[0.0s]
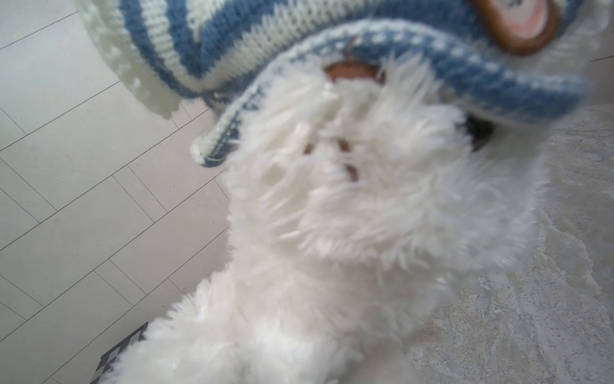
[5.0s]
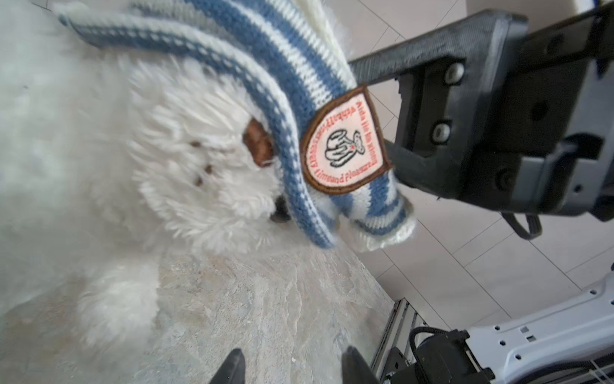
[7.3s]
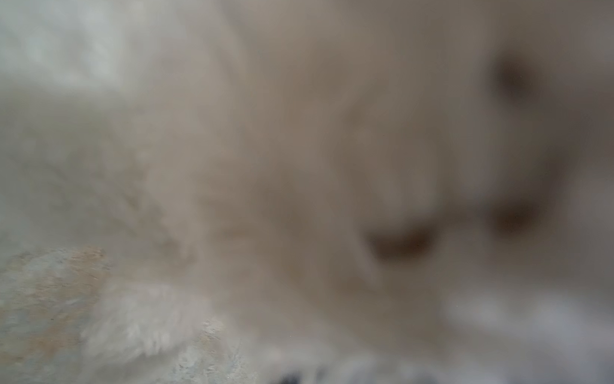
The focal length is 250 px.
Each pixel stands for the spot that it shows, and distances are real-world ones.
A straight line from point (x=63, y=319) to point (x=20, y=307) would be 0.024 m long.
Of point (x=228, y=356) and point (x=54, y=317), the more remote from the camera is point (x=228, y=356).
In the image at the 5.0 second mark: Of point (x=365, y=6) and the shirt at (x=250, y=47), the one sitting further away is point (x=365, y=6).
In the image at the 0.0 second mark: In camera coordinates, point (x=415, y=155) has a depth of 0.056 m.
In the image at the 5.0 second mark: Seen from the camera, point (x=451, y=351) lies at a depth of 0.341 m.
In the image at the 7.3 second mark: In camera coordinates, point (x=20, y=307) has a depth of 0.143 m.
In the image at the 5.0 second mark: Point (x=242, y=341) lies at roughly 0.305 m from the camera.
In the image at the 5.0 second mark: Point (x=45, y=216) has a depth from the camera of 0.086 m.
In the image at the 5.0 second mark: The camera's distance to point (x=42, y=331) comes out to 0.193 m.
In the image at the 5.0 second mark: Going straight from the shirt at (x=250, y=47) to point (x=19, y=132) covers 0.081 m.
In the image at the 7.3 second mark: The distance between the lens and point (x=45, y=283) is 0.159 m.
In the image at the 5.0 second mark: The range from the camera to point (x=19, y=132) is 0.080 m.
